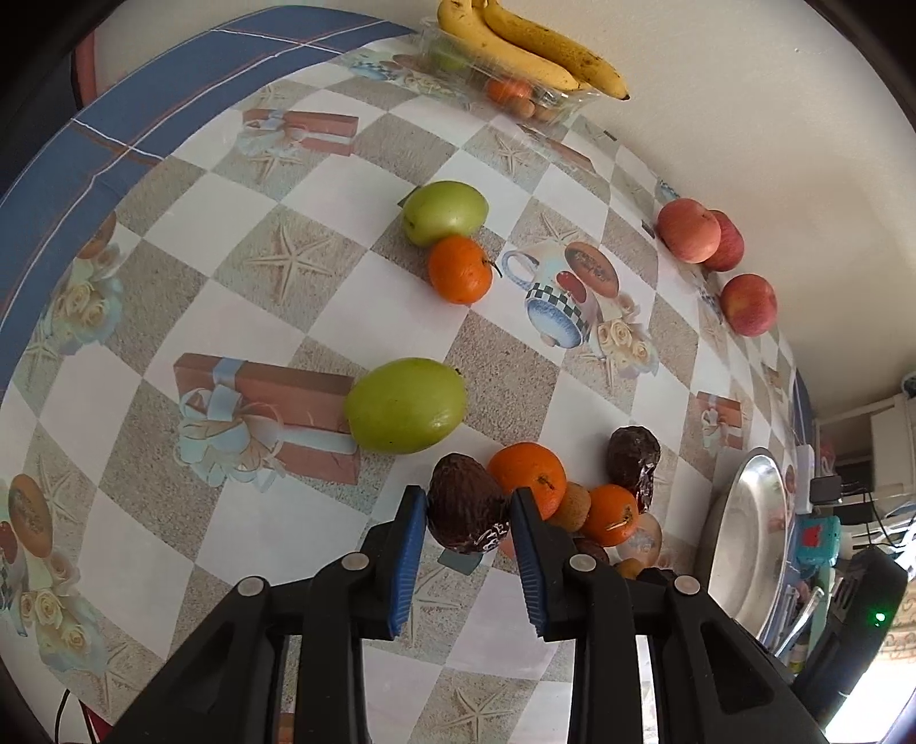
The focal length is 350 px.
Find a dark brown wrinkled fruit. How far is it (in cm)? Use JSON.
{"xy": [469, 507], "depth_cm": 11.3}
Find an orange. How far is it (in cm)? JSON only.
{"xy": [526, 463], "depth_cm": 15.0}
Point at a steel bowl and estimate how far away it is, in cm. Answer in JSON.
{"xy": [742, 543], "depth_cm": 26.6}
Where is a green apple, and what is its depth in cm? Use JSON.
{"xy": [440, 210], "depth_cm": 15.7}
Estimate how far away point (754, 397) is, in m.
0.305
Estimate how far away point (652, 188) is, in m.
0.328
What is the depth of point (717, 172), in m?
0.296
